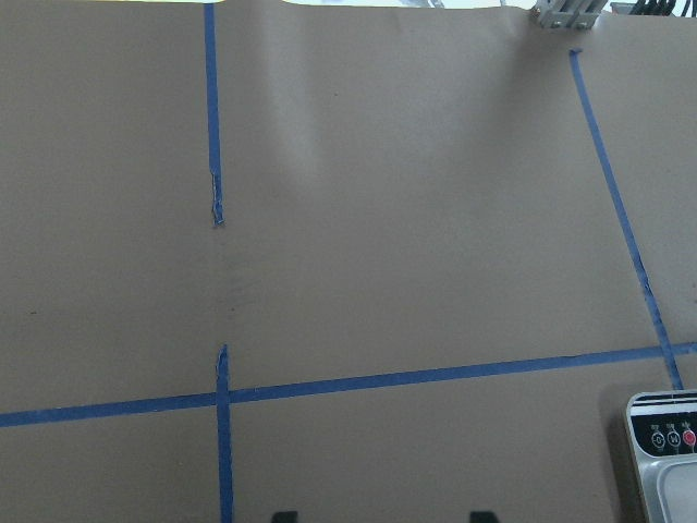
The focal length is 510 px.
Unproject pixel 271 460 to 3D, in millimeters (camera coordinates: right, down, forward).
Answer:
(-59, 150, 389)

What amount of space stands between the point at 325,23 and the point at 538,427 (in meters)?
0.449

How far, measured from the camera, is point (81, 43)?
0.487 metres

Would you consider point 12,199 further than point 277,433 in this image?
Yes

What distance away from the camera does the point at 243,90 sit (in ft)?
1.627

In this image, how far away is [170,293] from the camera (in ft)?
1.379

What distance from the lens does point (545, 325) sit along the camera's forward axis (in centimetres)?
45.9

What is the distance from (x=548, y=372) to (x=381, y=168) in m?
0.240

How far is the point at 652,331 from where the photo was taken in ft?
1.552

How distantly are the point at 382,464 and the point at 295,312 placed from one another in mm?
141

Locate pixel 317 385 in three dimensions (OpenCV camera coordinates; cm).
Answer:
(-2.6, 9.8, 41.3)

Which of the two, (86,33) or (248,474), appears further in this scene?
(86,33)

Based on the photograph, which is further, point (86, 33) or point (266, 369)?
point (86, 33)

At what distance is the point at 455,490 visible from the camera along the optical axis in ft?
1.313

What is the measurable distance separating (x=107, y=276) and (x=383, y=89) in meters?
0.319

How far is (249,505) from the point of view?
0.376 meters

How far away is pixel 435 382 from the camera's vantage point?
16.81 inches

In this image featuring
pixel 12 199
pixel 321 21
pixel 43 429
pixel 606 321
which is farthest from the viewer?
pixel 321 21

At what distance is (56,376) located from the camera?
1.269ft

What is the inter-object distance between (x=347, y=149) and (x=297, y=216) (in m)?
0.087

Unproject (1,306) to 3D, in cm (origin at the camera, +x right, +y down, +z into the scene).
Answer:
(-27.4, 3.3, 39.8)

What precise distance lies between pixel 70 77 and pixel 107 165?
101 mm

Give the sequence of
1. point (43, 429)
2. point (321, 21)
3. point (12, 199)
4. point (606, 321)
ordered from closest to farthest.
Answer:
point (43, 429) < point (12, 199) < point (606, 321) < point (321, 21)
